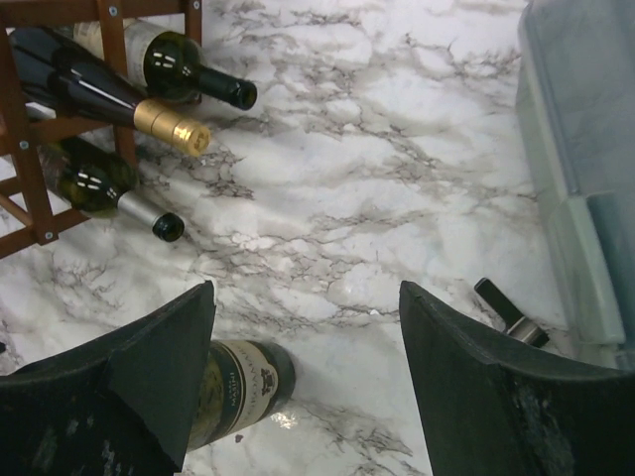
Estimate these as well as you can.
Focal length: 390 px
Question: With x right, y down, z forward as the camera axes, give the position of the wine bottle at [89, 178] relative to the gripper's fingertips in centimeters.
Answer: -23.2, -8.4, 24.9

